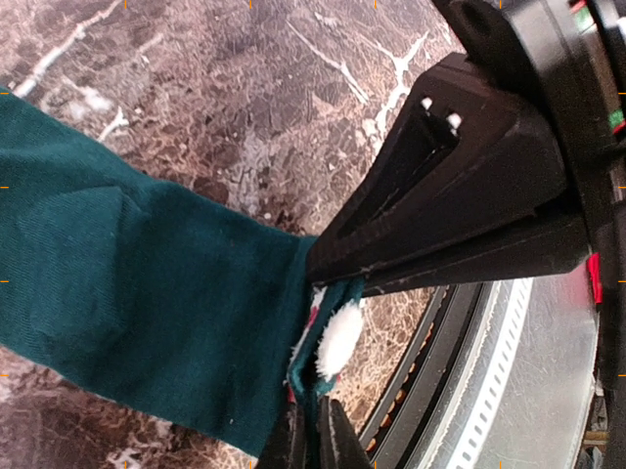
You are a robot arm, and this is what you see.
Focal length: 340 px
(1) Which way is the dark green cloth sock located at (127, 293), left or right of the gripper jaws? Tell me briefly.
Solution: left
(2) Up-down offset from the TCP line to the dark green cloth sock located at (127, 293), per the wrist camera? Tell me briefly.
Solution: Just 2.7 cm up.
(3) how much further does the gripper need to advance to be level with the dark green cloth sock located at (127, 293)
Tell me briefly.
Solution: 2.1 cm.
